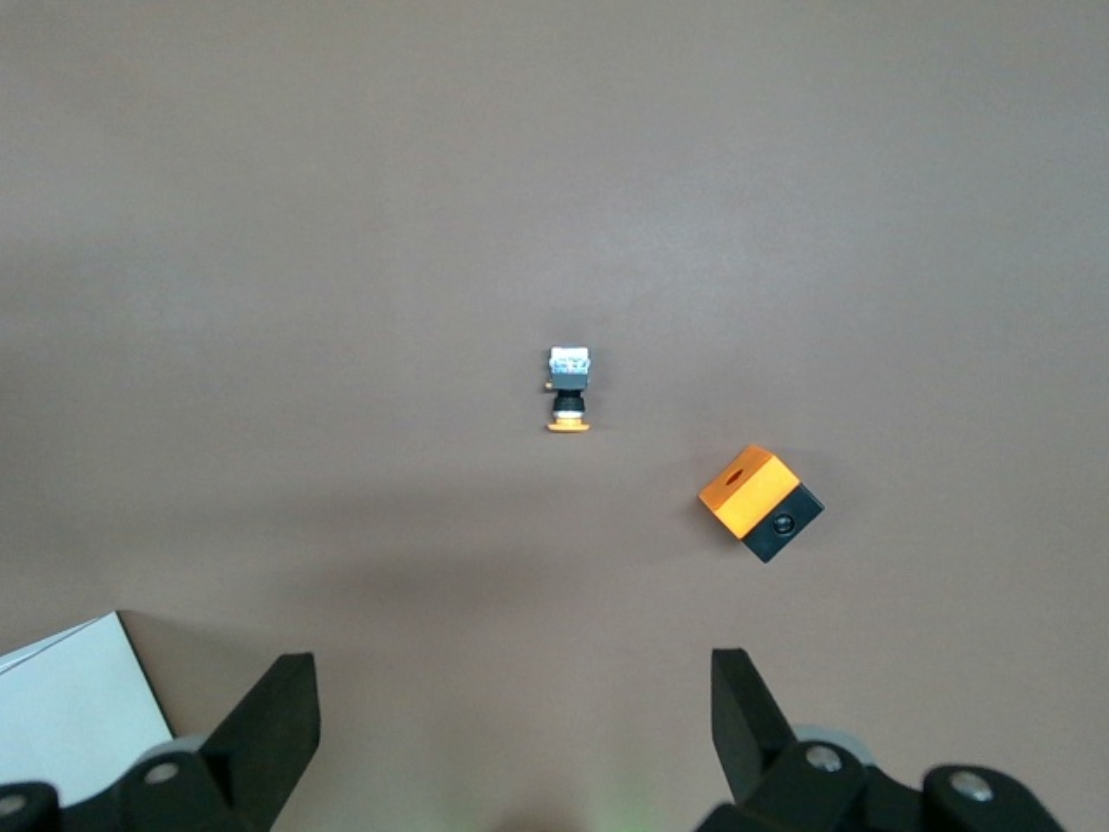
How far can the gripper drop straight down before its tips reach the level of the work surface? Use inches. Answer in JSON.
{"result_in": 18.9}

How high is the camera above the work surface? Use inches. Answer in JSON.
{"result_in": 25.0}

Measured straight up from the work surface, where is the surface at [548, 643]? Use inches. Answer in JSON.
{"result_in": 0.0}

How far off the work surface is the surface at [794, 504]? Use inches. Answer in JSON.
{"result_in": 3.0}

